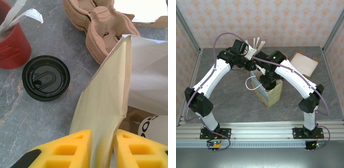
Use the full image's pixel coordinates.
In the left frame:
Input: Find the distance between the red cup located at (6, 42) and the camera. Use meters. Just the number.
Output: 0.220
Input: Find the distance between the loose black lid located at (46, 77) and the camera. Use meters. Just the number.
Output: 0.286
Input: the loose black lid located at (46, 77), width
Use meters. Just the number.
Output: 0.090
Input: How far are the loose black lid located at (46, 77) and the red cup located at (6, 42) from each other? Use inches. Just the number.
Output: 3.7
